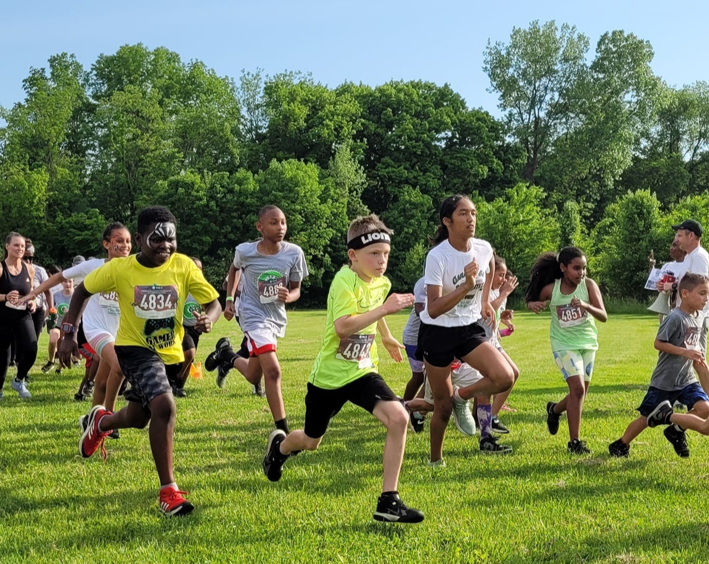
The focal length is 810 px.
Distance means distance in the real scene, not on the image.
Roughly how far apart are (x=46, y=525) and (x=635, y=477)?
475 cm

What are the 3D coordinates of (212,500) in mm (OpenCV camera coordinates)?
(-1078, 1656, 6219)

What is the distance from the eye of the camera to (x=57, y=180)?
5989 cm

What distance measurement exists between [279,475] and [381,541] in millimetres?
1568

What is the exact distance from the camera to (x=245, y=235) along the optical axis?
55.3 metres

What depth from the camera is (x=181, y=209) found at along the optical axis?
55.0 meters

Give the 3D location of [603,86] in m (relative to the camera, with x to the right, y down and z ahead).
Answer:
(20.14, -15.77, 65.31)

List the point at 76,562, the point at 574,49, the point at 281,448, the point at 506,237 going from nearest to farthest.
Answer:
the point at 76,562 → the point at 281,448 → the point at 506,237 → the point at 574,49

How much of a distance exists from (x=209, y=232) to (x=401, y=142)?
17454mm

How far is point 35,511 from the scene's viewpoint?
19.6 feet

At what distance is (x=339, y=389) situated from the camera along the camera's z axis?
597cm

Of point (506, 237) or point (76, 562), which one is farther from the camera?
point (506, 237)

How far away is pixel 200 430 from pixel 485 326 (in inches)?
136

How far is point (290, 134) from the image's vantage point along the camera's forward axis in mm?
62664

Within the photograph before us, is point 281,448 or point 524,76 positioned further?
point 524,76

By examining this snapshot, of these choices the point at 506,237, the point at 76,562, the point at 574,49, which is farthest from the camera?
the point at 574,49

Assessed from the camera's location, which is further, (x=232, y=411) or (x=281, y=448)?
(x=232, y=411)

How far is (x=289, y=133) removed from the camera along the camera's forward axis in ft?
206

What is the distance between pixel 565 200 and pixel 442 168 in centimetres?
1045

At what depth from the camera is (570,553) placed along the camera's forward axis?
507 centimetres

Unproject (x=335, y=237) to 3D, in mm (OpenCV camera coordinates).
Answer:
(-1341, -3160, 57384)

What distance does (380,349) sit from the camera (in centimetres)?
2000

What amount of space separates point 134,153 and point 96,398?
5398 cm
